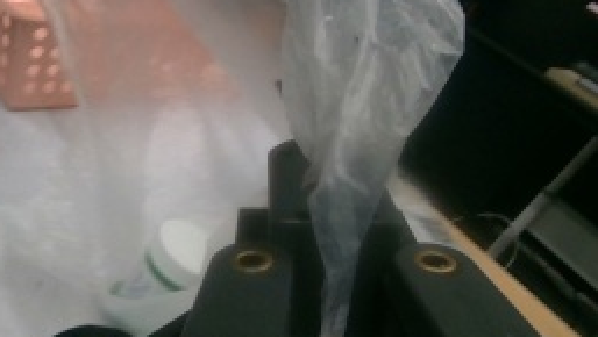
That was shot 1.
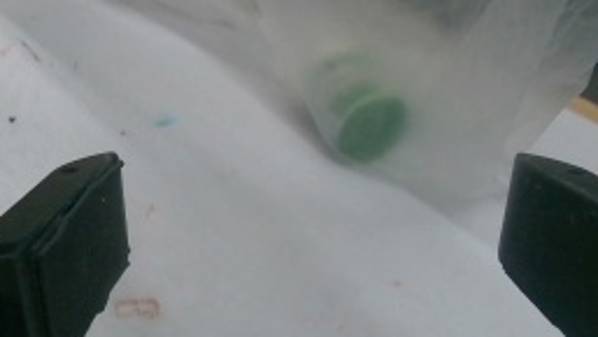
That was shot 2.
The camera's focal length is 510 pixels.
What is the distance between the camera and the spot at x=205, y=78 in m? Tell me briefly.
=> Around 0.28 metres.
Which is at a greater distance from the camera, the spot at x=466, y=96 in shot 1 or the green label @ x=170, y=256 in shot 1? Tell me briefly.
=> The spot at x=466, y=96 in shot 1 is farther.
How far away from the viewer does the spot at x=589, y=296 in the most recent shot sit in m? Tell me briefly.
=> Looks like 0.08 metres.
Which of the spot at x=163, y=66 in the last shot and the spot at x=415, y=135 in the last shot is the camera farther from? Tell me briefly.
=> Farther: the spot at x=163, y=66 in the last shot
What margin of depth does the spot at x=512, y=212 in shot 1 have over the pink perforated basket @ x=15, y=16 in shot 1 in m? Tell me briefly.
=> The spot at x=512, y=212 in shot 1 is 1.38 metres farther back.
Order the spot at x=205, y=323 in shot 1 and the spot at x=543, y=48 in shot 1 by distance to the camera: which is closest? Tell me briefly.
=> The spot at x=205, y=323 in shot 1 is nearer.
